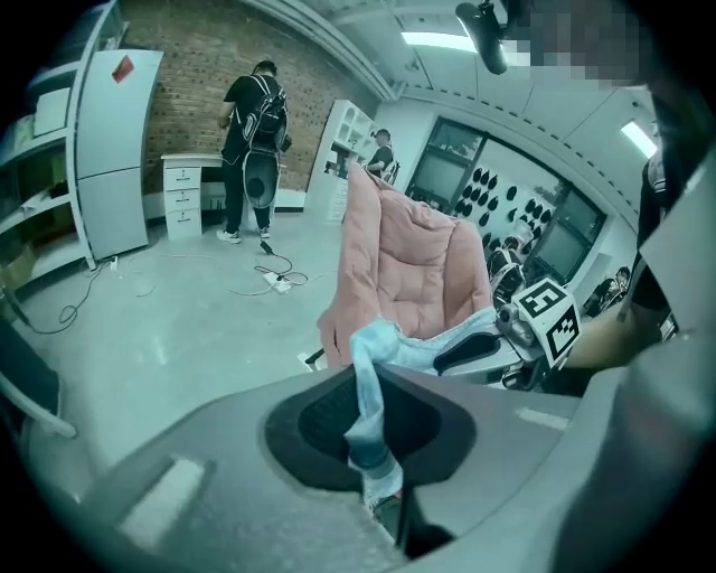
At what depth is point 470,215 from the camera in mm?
2567

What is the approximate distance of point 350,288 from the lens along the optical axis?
0.322 m

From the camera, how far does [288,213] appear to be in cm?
247.3

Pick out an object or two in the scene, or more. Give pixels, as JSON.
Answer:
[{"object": "shirt", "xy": [366, 409]}]

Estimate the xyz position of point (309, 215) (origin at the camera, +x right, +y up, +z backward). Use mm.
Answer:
(-884, 1078, -2709)

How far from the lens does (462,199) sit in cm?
256.0

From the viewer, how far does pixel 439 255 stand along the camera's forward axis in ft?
2.082

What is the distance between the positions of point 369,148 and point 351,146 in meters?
0.465

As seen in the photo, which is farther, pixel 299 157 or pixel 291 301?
pixel 299 157

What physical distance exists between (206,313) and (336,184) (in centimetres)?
226.1

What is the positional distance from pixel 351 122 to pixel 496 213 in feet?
9.147

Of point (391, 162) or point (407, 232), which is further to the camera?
point (391, 162)

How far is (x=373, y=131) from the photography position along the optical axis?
245.8 cm

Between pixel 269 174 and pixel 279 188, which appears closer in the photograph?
pixel 269 174

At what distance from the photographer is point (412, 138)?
2406mm

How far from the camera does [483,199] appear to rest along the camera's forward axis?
2366mm

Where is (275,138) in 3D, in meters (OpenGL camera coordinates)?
(-0.708, 1.166, -1.063)

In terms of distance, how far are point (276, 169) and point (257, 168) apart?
190 mm
